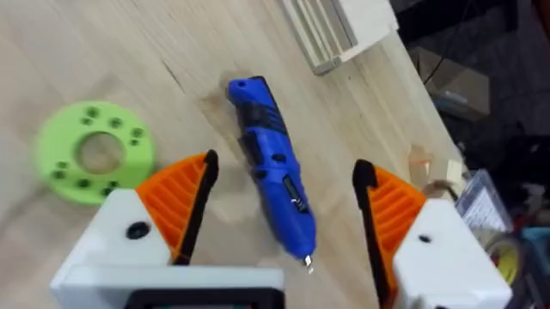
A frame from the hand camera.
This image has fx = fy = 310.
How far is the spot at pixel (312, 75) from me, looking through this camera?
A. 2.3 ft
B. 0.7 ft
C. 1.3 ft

C

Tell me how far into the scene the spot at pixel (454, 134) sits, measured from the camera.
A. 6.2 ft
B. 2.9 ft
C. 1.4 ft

A

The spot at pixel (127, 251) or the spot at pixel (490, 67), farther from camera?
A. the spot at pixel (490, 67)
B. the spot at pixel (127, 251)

A

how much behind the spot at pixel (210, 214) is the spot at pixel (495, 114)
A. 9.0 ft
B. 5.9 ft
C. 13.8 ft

B

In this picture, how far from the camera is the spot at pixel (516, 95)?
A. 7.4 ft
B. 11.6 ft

A

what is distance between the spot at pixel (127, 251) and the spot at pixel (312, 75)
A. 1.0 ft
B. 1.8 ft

A

